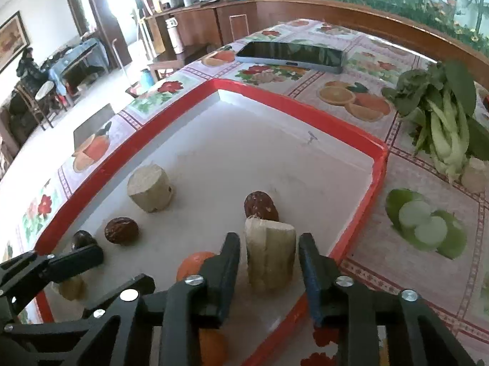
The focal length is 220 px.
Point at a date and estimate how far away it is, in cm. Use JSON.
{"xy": [260, 206], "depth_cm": 14.1}
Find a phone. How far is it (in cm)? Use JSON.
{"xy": [291, 55], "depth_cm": 28.6}
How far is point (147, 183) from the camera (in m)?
0.14
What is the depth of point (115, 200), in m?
0.17
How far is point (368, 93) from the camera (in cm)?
23.7
